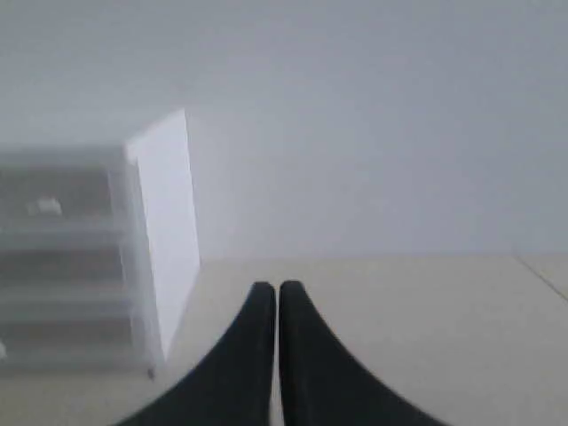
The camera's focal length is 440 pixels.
Q1. At what distance from the camera does the spot at (20, 272) appear in cm? Round it.
A1. Approx. 46 cm.

Q2. Say the depth of the spot at (385, 101). Answer in cm. Round it.
A2. Approx. 64 cm.

Q3. Camera-to-spot at (222, 66) range in cm? Round it.
A3. Approx. 62 cm.

Q4. What's the depth to the spot at (198, 337) in cm? Round it.
A4. Approx. 53 cm.

Q5. Does the camera see the spot at (383, 327) at a greater distance than the spot at (386, 374)? Return a boolean.
A5. True

